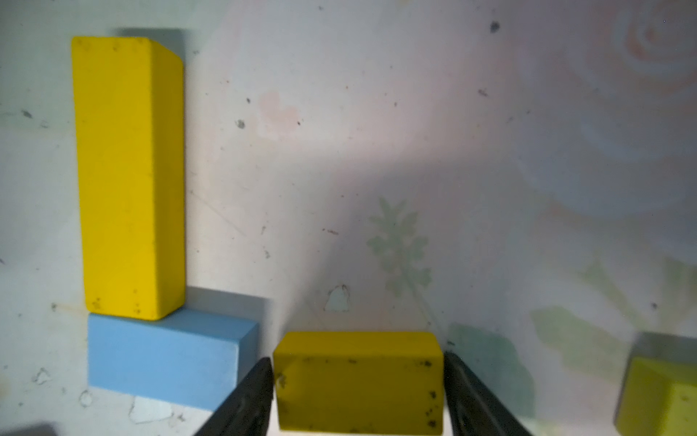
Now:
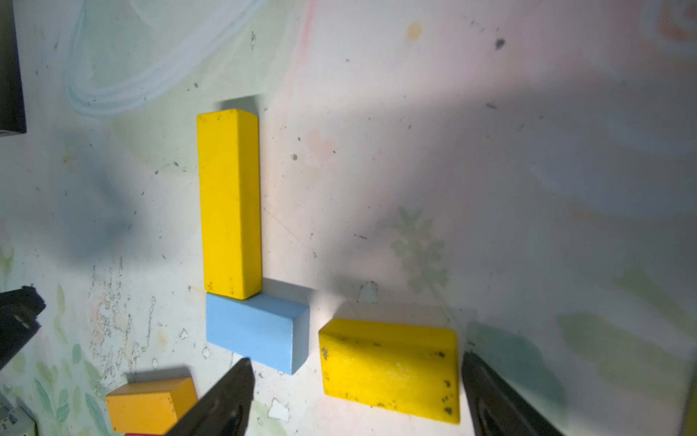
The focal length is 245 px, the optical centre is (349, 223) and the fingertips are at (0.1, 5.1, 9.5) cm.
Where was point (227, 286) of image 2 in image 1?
[128, 302]
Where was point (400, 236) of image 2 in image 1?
[380, 232]
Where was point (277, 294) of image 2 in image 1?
[211, 309]
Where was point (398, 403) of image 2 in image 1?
[376, 425]
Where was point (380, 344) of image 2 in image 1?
[357, 360]
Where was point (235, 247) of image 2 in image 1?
[143, 246]
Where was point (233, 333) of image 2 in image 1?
[140, 369]
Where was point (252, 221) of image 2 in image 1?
[172, 208]
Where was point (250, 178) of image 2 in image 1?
[171, 147]
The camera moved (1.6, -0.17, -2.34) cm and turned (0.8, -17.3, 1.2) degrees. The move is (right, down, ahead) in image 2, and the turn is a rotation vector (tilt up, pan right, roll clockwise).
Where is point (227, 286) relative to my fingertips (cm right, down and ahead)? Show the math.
In image 1: (128, 302)
Lens distortion: small
Without the rotation = (128, 302) rotated by (-0.8, 17.3, -1.2) degrees = (237, 294)
Parallax in x = 237 - 227 = 10 px
Pixels from centre = 237 - 349 = -112 px
Depth = (focal length * move right - pixels from centre * move ahead) / parallax = (245 * 1.6 - (-112) * (-2.34)) / 10 = (392 - 262.08) / 10 = 129.92 / 10 = 13.0 cm
Right of the camera ~ -6.5 cm
Down from the camera ~ 3.1 cm
Offset = (right, down, depth) - fingertips = (-6.5, 3.1, 13.0) - (0.1, 5.1, 9.5) = (-6.6, -2.0, 3.5) cm
If I closed now, would that point be between the fingertips? no
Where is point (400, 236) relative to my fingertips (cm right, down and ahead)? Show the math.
In image 1: (380, 232)
Lens distortion: small
Without the rotation = (380, 232) rotated by (-0.8, 17.3, -1.2) degrees = (461, 235)
Parallax in x = 461 - 400 = 61 px
Pixels from centre = 461 - 349 = 112 px
Depth = (focal length * move right - pixels from centre * move ahead) / parallax = (245 * 1.6 - 112 * (-2.34)) / 61 = (392 - (-262.08)) / 61 = 654.08 / 61 = 10.7 cm
Right of the camera = (x - centre x) * depth / focal length = (400 - 349) * 10.7 / 245 = 2.2 cm
Down from the camera = (y - centre y) * depth / focal length = (236 - 223) * 10.7 / 245 = 0.6 cm
Offset = (right, down, depth) - fingertips = (2.2, 0.6, 10.7) - (0.1, 5.1, 9.5) = (2.1, -4.5, 1.2) cm
If I closed now, would that point be between the fingertips? no
